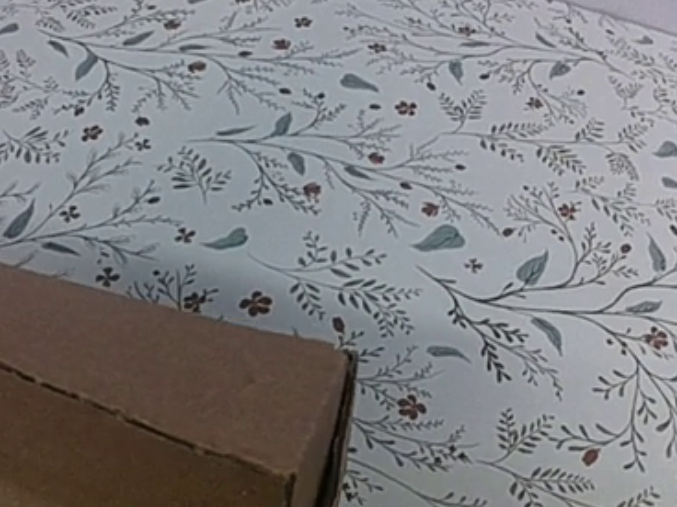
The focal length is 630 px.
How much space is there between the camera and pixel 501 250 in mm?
386

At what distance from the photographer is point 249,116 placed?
451 mm

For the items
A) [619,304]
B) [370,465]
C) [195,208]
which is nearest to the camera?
[370,465]

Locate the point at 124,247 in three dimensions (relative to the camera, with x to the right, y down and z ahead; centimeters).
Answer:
(-13.3, -0.4, 37.4)

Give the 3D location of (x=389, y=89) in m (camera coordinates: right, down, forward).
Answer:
(0.040, -0.127, 0.476)

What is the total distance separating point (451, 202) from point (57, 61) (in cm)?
35.4

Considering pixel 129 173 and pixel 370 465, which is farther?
pixel 129 173

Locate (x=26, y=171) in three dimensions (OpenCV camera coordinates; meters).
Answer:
(-0.224, -0.060, 0.411)

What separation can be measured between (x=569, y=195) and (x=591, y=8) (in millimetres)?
287

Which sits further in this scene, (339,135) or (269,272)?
(339,135)

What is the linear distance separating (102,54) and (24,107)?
0.086 m

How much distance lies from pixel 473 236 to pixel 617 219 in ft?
0.362

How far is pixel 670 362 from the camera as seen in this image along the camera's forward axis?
0.342m

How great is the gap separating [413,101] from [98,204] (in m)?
0.243

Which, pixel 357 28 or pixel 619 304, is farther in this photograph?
pixel 357 28

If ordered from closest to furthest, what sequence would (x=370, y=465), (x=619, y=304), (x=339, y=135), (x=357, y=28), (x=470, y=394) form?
1. (x=370, y=465)
2. (x=470, y=394)
3. (x=619, y=304)
4. (x=339, y=135)
5. (x=357, y=28)

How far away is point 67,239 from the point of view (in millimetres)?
375

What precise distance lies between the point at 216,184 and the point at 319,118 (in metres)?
0.096

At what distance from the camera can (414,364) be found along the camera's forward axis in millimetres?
336

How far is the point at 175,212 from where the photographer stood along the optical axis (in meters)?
0.392

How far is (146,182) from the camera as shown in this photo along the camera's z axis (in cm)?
40.8

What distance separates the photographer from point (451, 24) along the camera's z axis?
1.772 feet

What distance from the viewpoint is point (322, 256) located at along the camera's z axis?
37.7 centimetres
